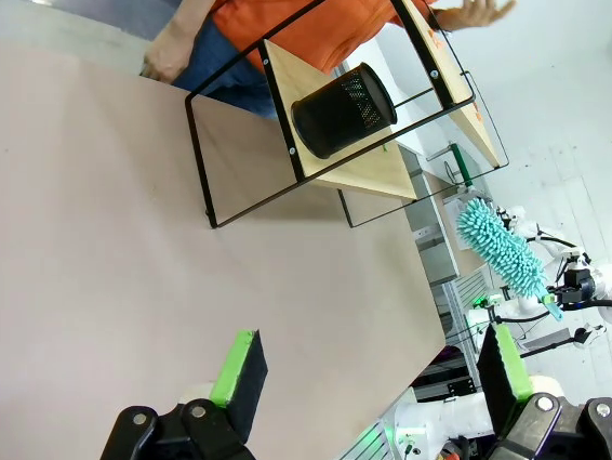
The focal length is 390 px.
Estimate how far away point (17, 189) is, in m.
0.304
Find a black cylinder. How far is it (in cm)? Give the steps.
Position in the image: (350, 108)
Edge pixels: (299, 134), (385, 89)
Apparent size = sqrt((385 - 299)^2 + (134 - 89)^2) = 97 px
Physical size ≈ 10.8 cm
Depth = focal length * physical size / apparent size = 390 * 10.8 / 97 = 43.4 cm
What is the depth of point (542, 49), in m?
2.534
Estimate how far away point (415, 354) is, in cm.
102.7
